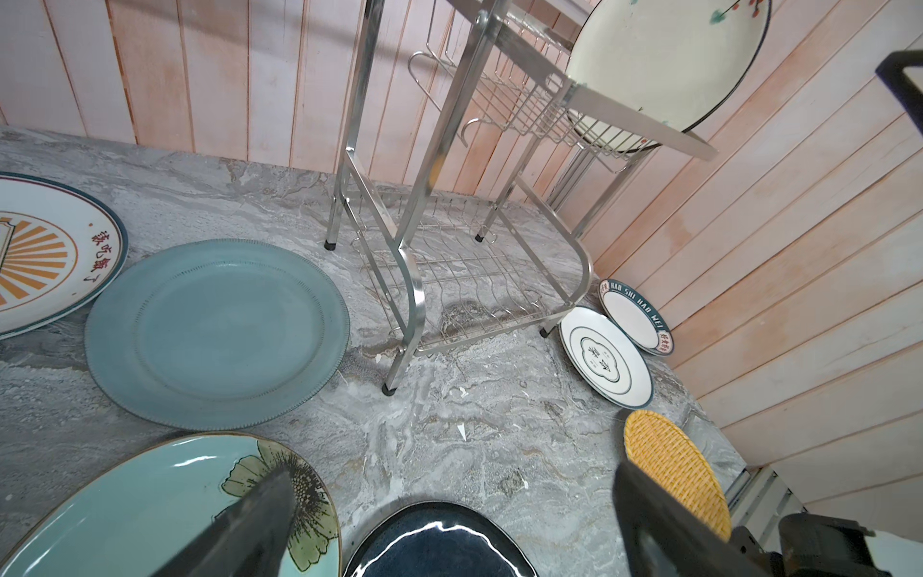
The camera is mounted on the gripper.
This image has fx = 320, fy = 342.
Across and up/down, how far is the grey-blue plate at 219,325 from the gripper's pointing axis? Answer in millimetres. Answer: left 245 and down 92
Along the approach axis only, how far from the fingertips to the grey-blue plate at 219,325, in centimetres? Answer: 23.8
